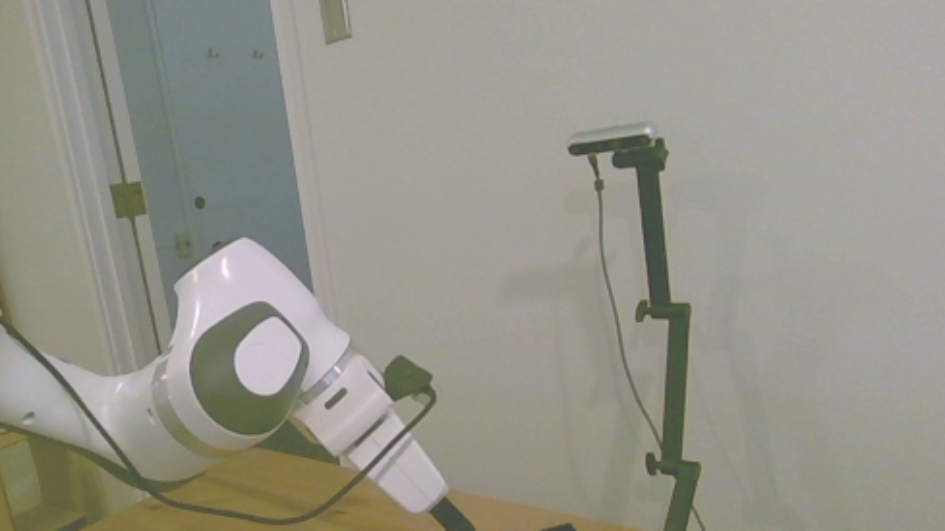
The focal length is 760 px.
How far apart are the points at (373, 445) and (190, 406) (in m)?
0.143
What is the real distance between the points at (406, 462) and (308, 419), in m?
0.089
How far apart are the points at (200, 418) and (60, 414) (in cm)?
11.3
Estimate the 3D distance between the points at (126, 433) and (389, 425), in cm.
20.0
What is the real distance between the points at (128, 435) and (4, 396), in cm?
9.2
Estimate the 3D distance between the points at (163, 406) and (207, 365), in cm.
5.0
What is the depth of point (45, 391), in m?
0.548
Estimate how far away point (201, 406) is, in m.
0.516
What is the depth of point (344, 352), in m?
0.625
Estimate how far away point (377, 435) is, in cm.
58.1
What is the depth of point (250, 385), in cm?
52.7
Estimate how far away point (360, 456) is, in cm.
57.9
